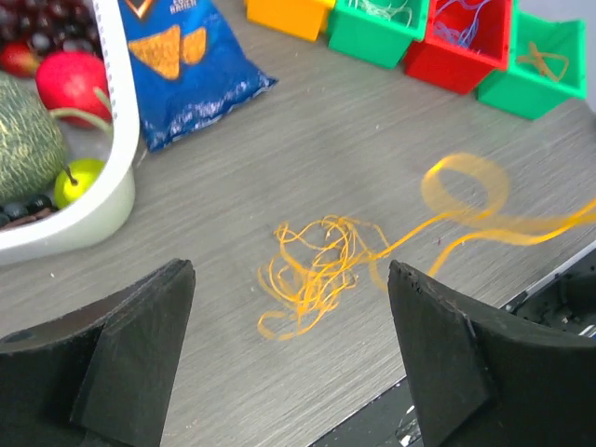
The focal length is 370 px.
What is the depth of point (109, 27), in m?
0.303
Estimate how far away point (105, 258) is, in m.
0.393
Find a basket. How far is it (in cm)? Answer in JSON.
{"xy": [522, 92], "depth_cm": 51.1}
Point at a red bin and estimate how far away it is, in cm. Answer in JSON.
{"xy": [438, 60], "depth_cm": 49.5}
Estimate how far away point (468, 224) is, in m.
0.495
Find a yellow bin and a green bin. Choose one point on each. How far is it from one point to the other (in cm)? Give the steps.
Yellow bin: pixel (301, 19), depth ≈ 48.5 cm
Green bin: pixel (373, 39), depth ≈ 48.8 cm
Difference across the image ≈ 10.1 cm
Depth difference = 48.8 − 48.5 = 0.3 cm
Distance = √(difference across the image² + depth difference²) = √(10.1² + 0.3²) = 10.1 cm
